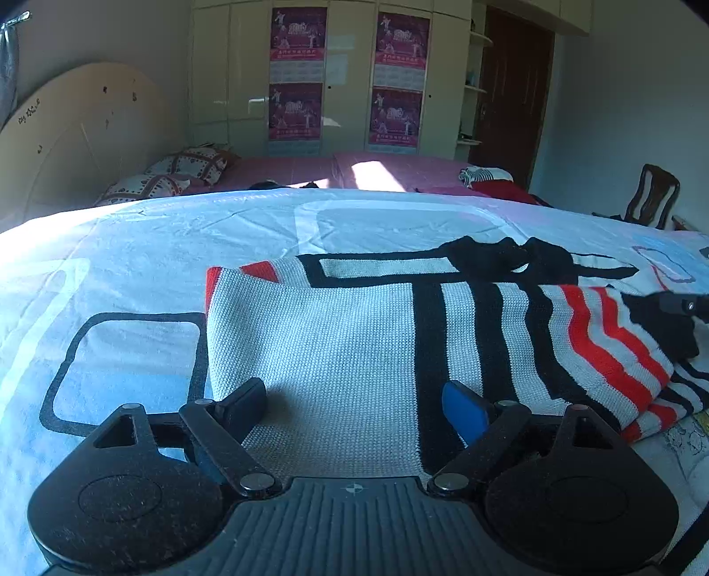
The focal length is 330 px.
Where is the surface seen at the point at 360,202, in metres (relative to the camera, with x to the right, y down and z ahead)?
(0.006, -0.123, 0.386)

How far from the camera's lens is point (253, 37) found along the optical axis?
66.44 inches

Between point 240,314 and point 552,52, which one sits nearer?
point 240,314

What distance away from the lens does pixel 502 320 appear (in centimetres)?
19.0

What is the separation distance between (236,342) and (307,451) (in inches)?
2.93

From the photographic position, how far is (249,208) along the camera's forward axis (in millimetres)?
352

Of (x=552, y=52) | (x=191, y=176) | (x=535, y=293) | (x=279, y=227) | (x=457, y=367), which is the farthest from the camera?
(x=552, y=52)

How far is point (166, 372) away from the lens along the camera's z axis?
16.2 centimetres

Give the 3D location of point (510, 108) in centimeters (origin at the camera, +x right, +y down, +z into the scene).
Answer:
(153.9, -196.1, 262.1)

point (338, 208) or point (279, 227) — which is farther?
point (338, 208)

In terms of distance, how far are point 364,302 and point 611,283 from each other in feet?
0.886

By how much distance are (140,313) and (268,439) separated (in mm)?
143

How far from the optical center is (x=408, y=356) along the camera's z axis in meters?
0.170

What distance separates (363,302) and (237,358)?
82 millimetres

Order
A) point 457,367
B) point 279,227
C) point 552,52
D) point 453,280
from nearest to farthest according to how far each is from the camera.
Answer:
point 457,367 → point 453,280 → point 279,227 → point 552,52

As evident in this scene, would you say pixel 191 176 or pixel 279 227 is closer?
pixel 279 227

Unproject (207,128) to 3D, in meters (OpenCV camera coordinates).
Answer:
(-1.110, -1.321, 2.053)

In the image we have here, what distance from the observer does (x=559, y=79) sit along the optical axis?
7.667 feet

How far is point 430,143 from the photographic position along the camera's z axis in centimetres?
239.8

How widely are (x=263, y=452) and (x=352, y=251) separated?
0.200 m

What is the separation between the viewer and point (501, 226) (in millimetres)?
366

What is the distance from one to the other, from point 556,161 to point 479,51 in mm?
1384

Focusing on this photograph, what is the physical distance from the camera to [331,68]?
194.1 centimetres
